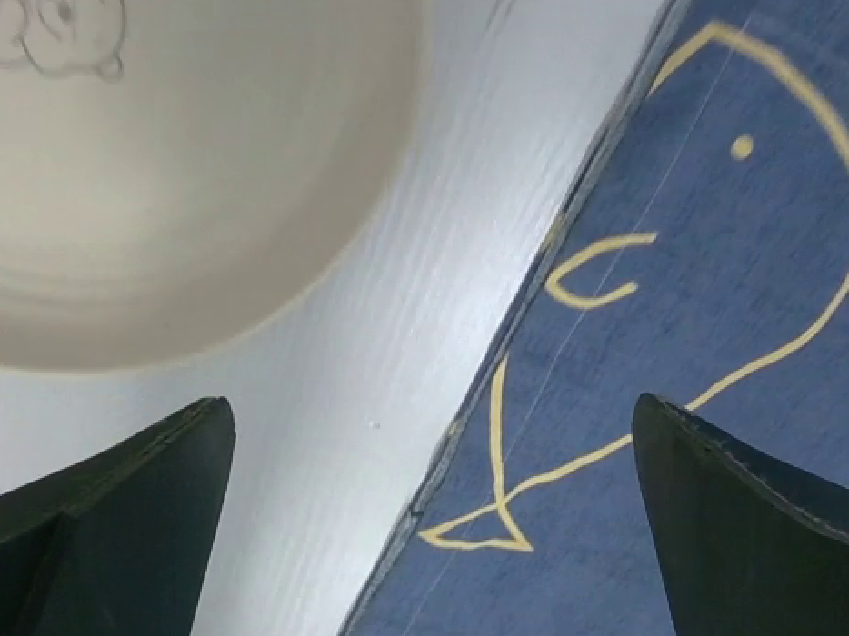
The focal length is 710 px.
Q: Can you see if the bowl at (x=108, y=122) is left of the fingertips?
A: Yes
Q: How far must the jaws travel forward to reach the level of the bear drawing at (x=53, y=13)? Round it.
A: Roughly 10 cm
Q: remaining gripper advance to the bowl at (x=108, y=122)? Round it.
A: Roughly 9 cm
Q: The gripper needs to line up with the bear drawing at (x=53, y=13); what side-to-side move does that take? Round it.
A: 10 cm to the left
